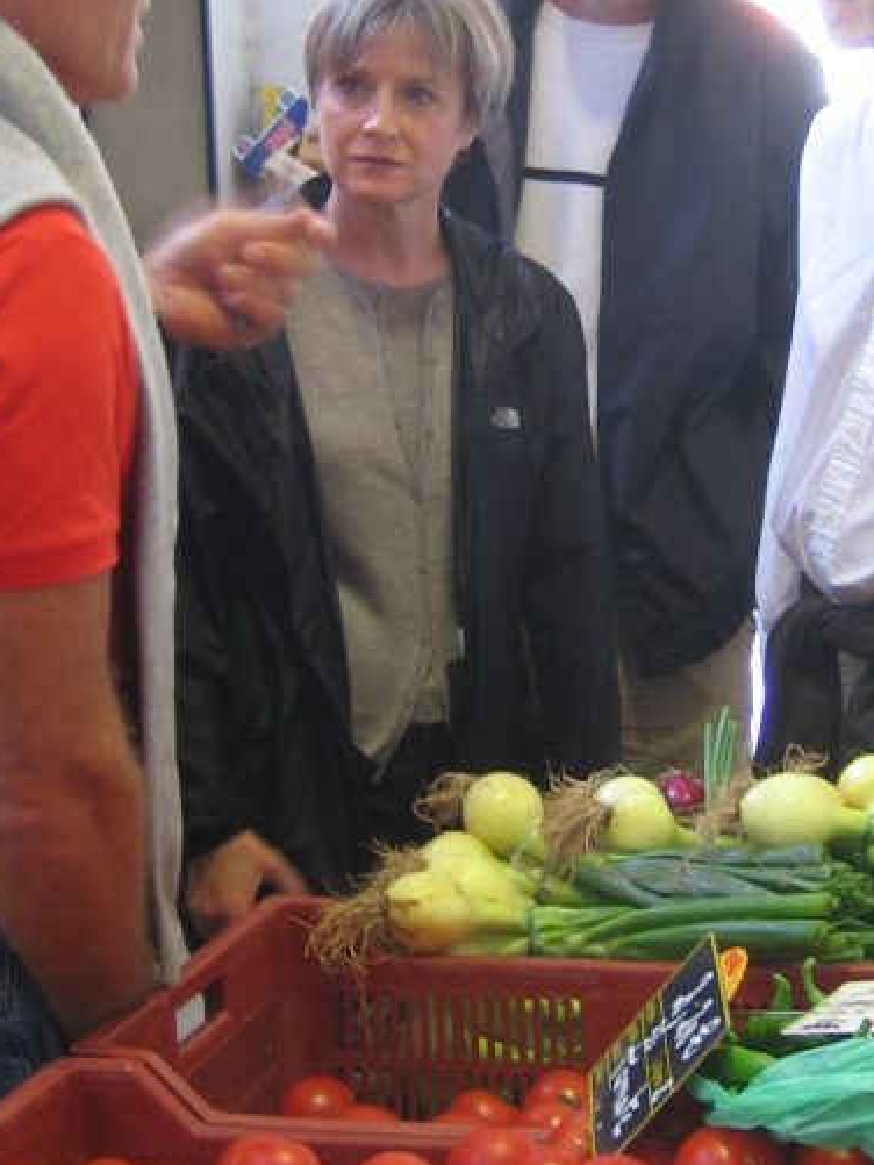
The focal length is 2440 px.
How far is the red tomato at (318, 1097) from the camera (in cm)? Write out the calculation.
Opposite edges: (282, 1099), (356, 1099)
Real size ~ 6.3 cm
Size in pixels = 356 - 282 = 74 px
Depth = focal length * real size / size in pixels = 2440 * 6.3 / 74 = 207.7 cm
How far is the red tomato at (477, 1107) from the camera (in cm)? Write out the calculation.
Opposite edges: (437, 1118), (517, 1118)
Real size ~ 6.6 cm
Size in pixels = 517 - 437 = 80 px
Depth = focal length * real size / size in pixels = 2440 * 6.6 / 80 = 201.3 cm
